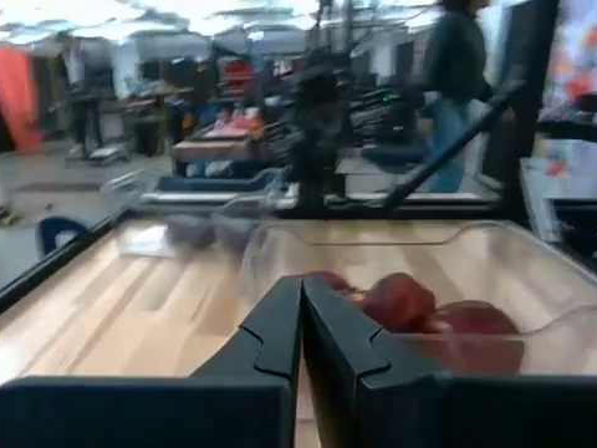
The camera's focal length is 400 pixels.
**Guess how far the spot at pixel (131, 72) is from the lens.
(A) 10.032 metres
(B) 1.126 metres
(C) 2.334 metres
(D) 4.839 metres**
(D)

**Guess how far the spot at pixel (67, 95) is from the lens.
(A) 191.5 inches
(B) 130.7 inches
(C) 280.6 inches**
(A)

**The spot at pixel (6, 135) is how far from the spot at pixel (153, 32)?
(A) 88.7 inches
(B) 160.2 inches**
(A)

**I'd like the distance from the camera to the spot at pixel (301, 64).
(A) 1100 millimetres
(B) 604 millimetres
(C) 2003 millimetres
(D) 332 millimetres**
(B)

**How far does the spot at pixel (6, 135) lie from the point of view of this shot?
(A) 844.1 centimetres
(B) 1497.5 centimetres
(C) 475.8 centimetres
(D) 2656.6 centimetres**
(C)

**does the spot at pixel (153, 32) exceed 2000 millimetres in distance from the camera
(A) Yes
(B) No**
(A)

